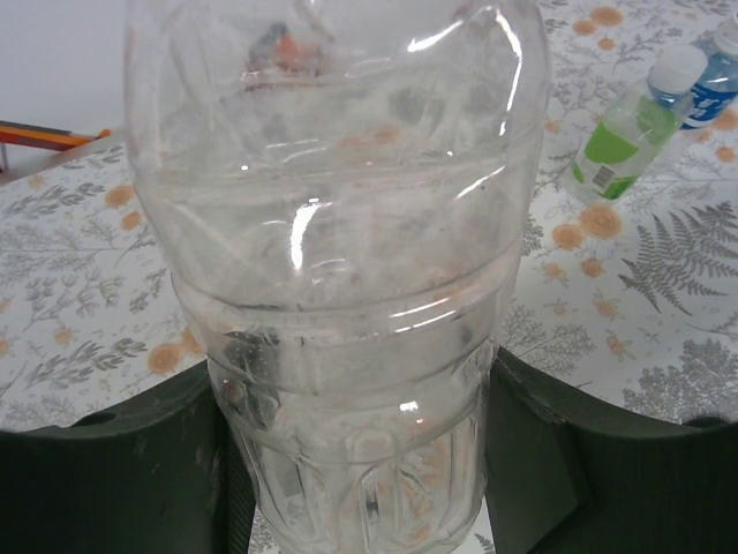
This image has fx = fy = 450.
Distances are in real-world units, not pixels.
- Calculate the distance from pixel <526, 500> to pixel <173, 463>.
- approx 6.4 centimeters
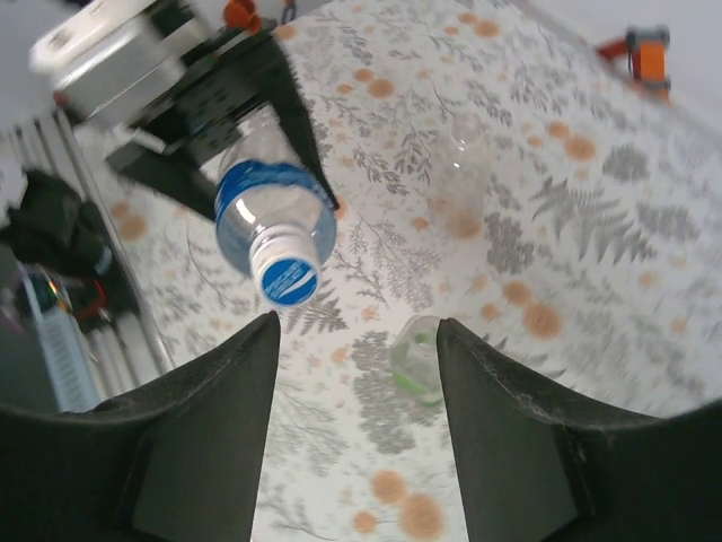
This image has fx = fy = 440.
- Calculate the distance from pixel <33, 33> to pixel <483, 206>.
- approx 67.0 centimeters
